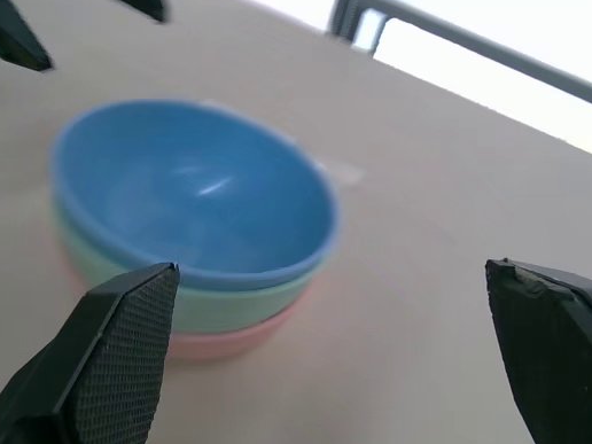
From where the picture was taken, point x=450, y=40 is about 33.4 in away.
By my estimate, the pink bowl at x=230, y=340 is 9.0 in from the camera.
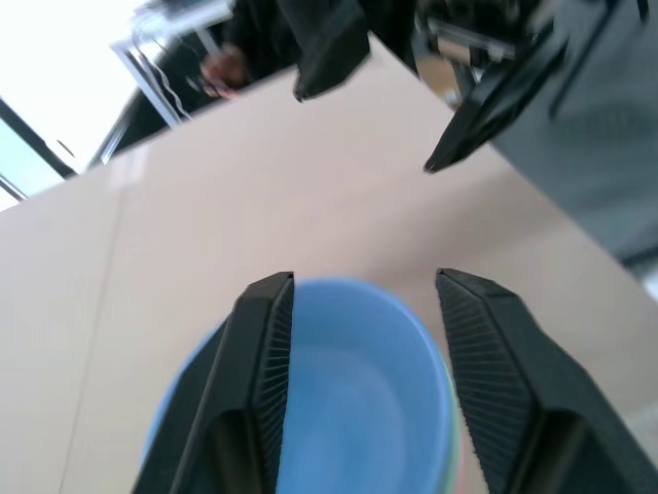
From where the picture was taken, point x=562, y=225 is about 10.7 in away.
By my estimate, point x=500, y=105 is 6.8 in from the camera.
